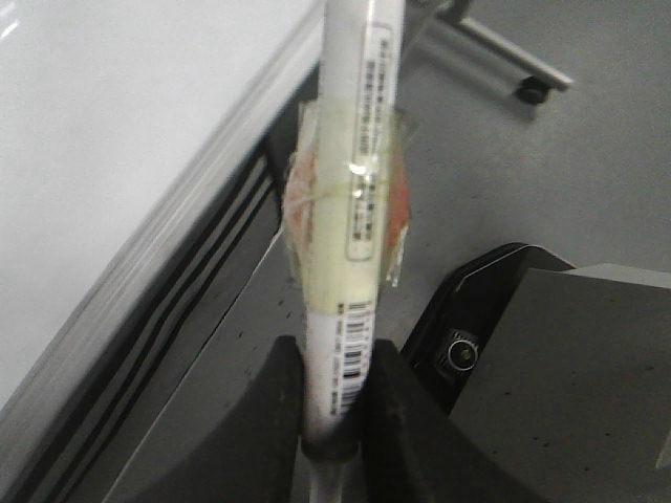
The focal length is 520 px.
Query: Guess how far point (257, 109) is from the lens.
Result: about 9.2 inches
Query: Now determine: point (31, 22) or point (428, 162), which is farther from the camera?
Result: point (428, 162)
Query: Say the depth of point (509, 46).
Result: about 42.8 inches
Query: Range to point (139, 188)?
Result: about 8.2 inches
